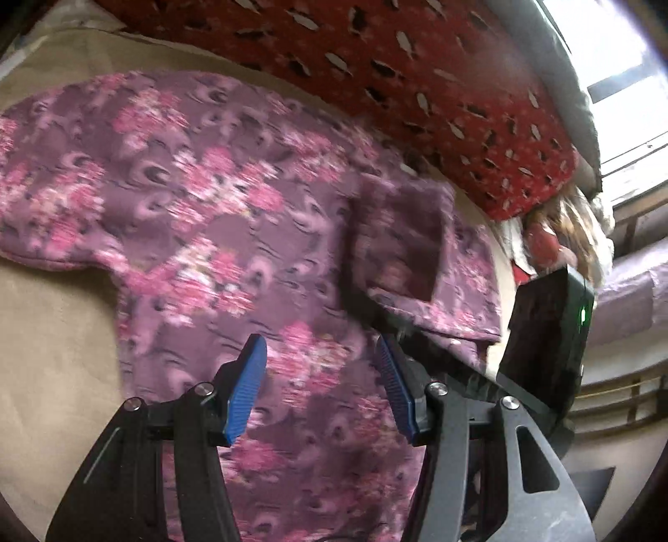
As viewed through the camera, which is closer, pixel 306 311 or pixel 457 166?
pixel 306 311

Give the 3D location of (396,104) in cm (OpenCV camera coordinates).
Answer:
(9.6, -23.1, 28.3)

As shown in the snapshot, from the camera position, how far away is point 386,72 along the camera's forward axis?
242 mm

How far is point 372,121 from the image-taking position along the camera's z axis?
310 millimetres

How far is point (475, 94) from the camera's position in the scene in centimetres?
24.6

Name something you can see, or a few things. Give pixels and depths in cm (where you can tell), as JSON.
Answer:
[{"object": "red patterned pillow", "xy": [418, 75], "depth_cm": 23.9}, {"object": "purple floral shirt", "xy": [217, 225]}]

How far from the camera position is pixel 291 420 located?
14.5cm

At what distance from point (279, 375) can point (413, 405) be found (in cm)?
9.8

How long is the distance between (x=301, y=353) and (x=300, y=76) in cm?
31.4

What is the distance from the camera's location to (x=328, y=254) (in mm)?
192

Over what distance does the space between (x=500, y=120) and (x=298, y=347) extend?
41.7cm

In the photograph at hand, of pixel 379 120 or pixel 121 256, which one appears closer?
pixel 121 256

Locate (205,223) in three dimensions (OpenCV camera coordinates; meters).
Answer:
(-0.073, -0.031, 0.141)

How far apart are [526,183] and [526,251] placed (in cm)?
43.0

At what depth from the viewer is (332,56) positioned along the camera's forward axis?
0.23 m

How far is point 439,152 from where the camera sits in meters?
0.35

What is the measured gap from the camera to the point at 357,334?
186 millimetres
